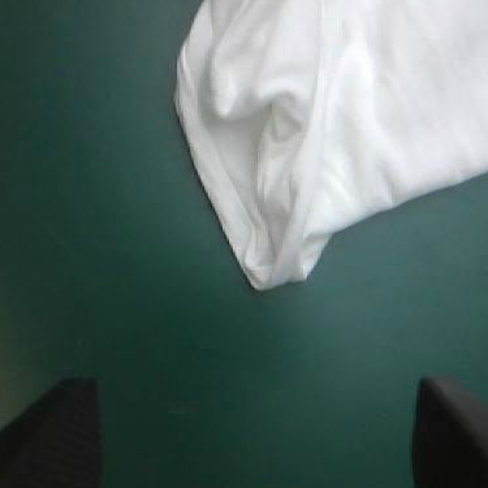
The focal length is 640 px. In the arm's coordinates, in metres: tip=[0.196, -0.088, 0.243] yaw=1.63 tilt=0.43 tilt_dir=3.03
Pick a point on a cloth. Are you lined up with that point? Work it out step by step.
Cloth: at (341, 96)
Going straight down, the gripper lands at: (234, 350)
Gap right in the image ≈ 0.048 m
Gap up in the image ≈ 0.106 m
Image right, in the arm's axes = (cos(yaw), sin(yaw)) = (cos(1.63), sin(1.63)) = (-0.059, 0.998)
Image up, in the arm's axes = (-sin(yaw), cos(yaw)) = (-0.998, -0.059)
Move = gap right × image right + gap up × image up = 0.048 × (-0.059, 0.998) + 0.106 × (-0.998, -0.059) = (-0.109, 0.042) m
Target = tip + move = (0.196, -0.088) + (-0.109, 0.042) = (0.087, -0.046) m
Distance to move = √((-0.109)² + 0.042²) = 0.117 m
Lined up (within 0.02 m)? 0.117 ≥ 0.02, so no
